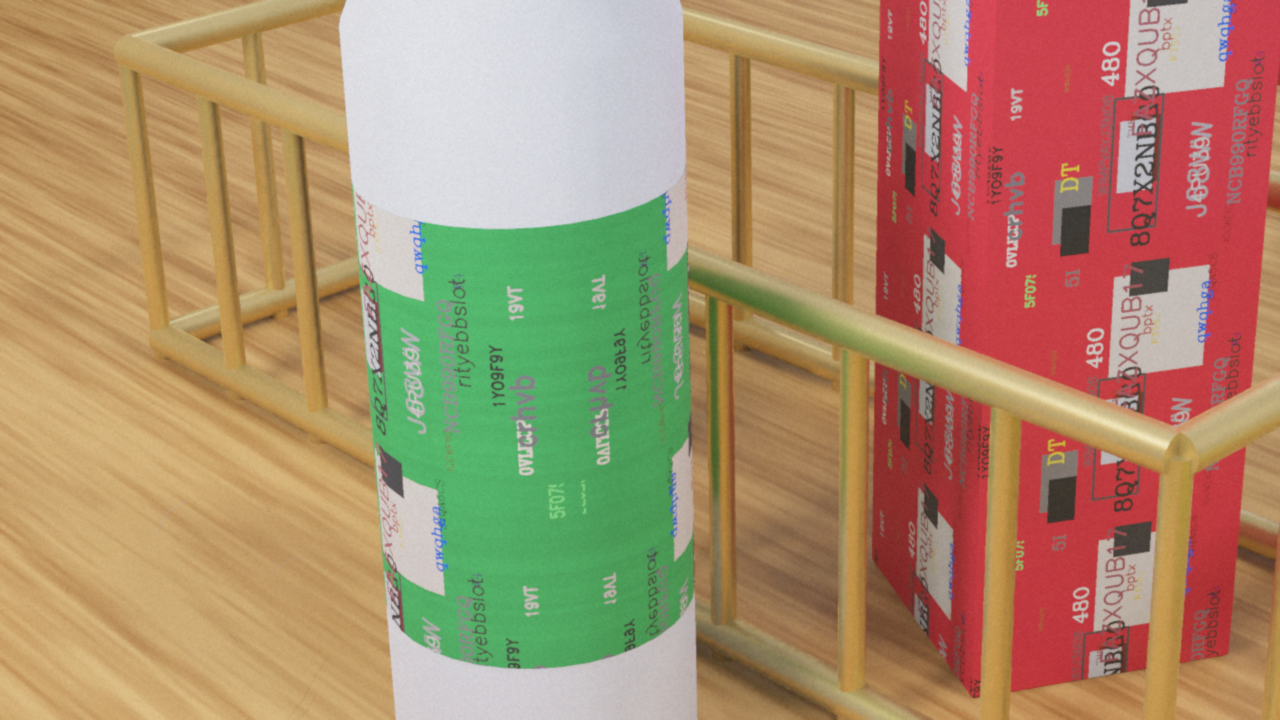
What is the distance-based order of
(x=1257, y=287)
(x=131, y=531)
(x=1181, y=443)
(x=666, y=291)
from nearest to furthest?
(x=1181, y=443)
(x=666, y=291)
(x=1257, y=287)
(x=131, y=531)

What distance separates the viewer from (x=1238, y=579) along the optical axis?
672 millimetres

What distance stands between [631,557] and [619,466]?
0.080 ft

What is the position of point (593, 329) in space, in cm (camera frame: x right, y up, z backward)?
(-1.0, 0.7, -53.2)

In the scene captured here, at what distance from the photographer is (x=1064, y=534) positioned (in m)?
0.606

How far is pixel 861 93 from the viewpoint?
1.064 m

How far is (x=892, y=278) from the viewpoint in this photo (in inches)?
25.08

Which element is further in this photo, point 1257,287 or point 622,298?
point 1257,287

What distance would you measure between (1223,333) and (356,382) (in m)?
0.318

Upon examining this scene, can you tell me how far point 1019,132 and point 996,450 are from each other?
0.075 metres

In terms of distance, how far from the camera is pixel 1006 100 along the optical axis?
1.816 ft

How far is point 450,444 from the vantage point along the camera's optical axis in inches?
21.41

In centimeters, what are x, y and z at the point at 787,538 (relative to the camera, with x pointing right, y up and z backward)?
(4.3, -5.2, -70.0)

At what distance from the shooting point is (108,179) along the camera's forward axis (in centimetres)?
99.0

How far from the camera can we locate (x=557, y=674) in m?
0.565

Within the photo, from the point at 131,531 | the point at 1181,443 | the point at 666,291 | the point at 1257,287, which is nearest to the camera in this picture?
the point at 1181,443

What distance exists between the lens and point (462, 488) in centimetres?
54.7

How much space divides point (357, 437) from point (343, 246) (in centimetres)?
18.7

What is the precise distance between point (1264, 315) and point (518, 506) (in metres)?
0.380

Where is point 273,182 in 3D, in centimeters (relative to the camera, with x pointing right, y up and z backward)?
(-12.6, 6.1, -83.5)

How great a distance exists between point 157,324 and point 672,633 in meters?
0.304

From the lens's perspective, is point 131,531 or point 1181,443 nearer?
point 1181,443

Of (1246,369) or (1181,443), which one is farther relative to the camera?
(1246,369)
